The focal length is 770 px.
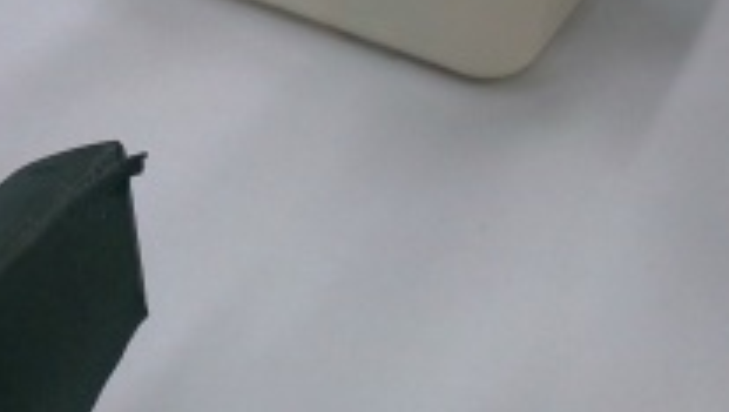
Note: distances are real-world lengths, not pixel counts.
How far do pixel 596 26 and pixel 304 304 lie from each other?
0.635ft

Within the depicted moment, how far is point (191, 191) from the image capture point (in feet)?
0.87

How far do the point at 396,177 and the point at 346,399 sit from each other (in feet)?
0.29

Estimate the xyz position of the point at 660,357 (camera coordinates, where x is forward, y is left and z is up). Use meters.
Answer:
(0.217, -0.086, -0.044)

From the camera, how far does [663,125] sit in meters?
0.29

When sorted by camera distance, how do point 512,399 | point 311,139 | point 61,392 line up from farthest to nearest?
point 311,139 → point 512,399 → point 61,392

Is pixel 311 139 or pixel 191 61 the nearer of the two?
pixel 311 139

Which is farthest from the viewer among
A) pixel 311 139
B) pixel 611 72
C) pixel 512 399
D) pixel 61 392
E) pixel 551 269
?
pixel 611 72

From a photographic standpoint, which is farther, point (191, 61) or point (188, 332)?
point (191, 61)

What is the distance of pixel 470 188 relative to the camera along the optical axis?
0.27 m

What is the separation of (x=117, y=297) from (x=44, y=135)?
215 mm

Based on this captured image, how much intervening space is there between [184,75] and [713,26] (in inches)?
9.09

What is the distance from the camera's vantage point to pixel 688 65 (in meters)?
0.32

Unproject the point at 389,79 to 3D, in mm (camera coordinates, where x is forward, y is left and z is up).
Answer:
(308, -10, 51)

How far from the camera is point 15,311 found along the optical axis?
72 mm

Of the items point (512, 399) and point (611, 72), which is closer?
point (512, 399)

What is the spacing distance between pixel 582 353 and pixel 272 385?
89mm

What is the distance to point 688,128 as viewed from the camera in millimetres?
287

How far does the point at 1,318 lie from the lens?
7.0 cm

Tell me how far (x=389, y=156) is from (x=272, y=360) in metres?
0.09

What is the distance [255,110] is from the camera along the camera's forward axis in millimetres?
294

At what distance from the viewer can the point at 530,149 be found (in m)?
0.28

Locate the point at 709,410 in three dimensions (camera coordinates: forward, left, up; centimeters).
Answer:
(20.5, -9.5, -5.6)
